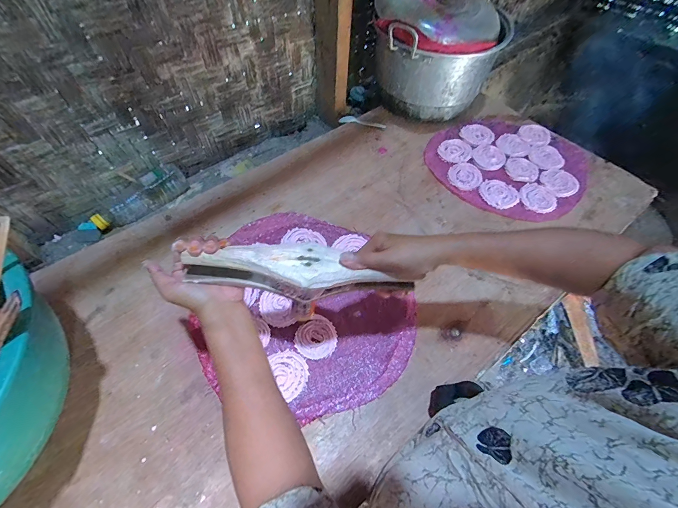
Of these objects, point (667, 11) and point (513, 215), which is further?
point (667, 11)

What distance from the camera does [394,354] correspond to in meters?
0.51

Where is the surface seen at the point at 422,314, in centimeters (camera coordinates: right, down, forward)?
(15.0, 10.8, 55.6)

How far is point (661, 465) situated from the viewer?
7.63 inches

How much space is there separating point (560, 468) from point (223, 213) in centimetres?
65.8

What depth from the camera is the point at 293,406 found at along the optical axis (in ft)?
1.51

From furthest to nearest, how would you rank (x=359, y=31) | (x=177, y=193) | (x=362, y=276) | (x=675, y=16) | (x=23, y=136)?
(x=675, y=16)
(x=359, y=31)
(x=177, y=193)
(x=23, y=136)
(x=362, y=276)

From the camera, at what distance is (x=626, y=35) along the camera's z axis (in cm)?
125.9

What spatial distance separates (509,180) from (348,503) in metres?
0.70

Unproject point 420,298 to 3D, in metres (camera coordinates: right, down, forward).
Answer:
(0.148, 0.081, 0.565)

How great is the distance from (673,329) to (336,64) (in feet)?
2.67

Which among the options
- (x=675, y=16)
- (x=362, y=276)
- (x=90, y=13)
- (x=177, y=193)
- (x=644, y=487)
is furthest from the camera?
(x=675, y=16)

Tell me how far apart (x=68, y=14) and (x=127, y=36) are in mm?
85

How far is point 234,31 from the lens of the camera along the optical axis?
68.9 centimetres

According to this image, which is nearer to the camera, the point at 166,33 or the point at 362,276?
the point at 362,276

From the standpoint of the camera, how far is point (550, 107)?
1629 millimetres

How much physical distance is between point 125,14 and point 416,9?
55.7 centimetres

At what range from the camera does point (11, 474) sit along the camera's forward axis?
1.168 feet

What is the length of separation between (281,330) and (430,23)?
682 millimetres

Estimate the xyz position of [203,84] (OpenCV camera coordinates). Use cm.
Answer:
(-31.5, -39.6, 72.3)

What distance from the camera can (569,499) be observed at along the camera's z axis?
20.8 cm

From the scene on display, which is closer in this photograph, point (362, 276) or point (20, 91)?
point (362, 276)

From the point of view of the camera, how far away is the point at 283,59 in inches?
31.23
